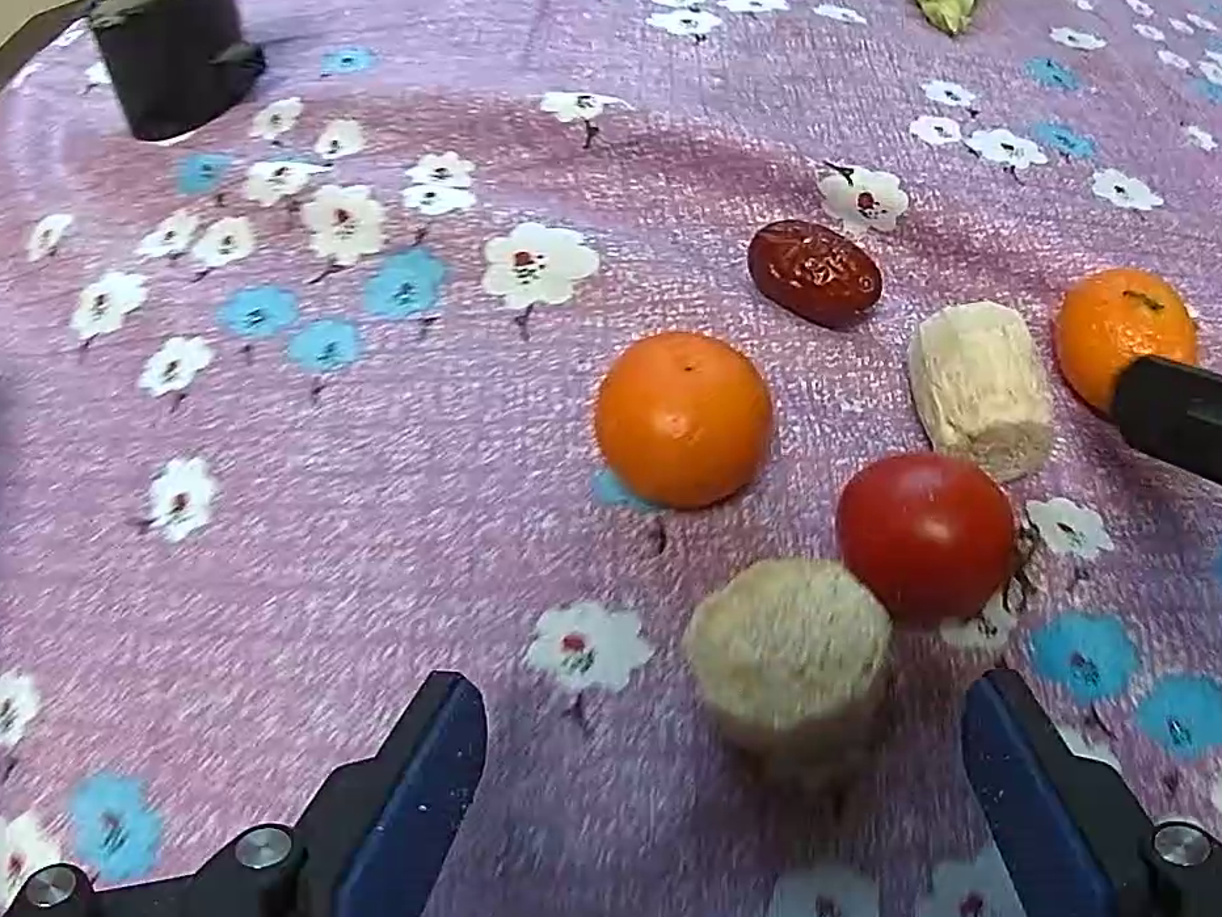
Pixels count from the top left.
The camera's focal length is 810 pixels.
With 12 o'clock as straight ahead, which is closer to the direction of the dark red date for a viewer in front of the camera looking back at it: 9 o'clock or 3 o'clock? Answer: 9 o'clock
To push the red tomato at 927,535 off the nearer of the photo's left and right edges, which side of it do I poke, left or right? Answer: Left
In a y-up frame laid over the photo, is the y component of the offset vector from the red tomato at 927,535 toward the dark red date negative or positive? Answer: Positive
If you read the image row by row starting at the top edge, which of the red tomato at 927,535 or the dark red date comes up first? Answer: The dark red date
